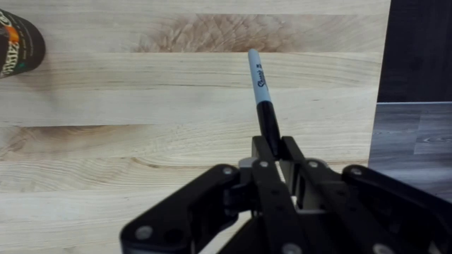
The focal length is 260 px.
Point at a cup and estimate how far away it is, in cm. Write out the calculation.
Position in the image: (26, 49)
Edges: (22, 18), (22, 72)
Span in the image = 72 − 18 = 54 px
True span ≈ 5.5 cm
Distance = focal length × true span / span in the image = 260 × 5.5 / 54 = 26.5 cm
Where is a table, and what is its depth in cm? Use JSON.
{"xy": [116, 105], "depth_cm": 31.1}
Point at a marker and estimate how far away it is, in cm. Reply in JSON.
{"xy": [261, 83], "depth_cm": 19.5}
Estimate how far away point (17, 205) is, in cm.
33.2
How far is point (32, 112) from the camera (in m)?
0.305
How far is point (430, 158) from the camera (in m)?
1.265
